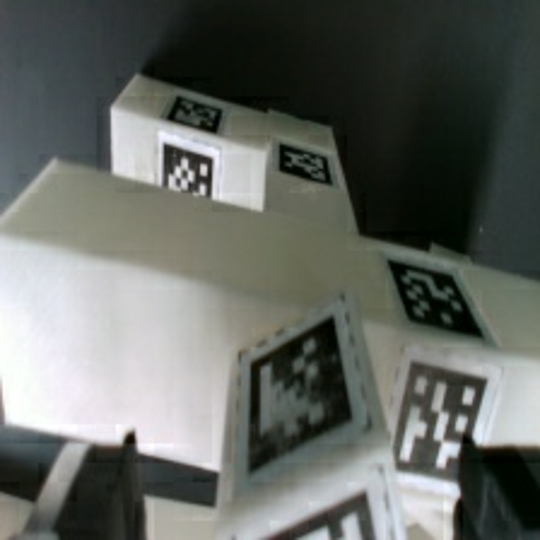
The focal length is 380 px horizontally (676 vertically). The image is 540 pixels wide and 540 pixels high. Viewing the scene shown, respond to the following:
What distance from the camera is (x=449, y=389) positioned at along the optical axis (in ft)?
0.303

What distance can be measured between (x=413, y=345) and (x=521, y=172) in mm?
132

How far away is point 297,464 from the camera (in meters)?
0.063

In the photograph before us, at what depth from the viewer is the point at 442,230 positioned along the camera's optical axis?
0.190 meters

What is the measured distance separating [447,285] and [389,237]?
0.087 meters

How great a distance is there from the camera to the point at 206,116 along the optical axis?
0.159 m

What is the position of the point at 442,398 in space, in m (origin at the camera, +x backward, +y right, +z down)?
(-0.093, 0.041, 0.018)

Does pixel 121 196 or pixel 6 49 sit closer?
pixel 121 196

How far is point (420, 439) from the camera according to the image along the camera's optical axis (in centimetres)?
9.6

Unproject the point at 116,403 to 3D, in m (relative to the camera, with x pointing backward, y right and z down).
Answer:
(-0.092, -0.038, 0.019)

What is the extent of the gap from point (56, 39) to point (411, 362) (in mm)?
167

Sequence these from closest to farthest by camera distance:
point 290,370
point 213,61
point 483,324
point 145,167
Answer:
point 290,370
point 483,324
point 145,167
point 213,61

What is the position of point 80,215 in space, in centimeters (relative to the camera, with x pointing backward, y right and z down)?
(-9.2, -4.6, -0.7)

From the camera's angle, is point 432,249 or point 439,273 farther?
point 432,249

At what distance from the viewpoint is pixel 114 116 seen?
0.145 m

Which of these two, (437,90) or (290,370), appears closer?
(290,370)

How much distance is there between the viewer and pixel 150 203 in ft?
0.329

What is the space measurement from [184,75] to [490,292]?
0.132 meters

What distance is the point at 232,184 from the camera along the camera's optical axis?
0.151 metres

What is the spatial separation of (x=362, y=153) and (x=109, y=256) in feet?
0.417

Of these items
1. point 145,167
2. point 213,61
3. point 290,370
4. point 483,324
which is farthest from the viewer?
point 213,61

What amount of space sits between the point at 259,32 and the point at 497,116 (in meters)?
0.112

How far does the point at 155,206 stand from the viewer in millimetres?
100
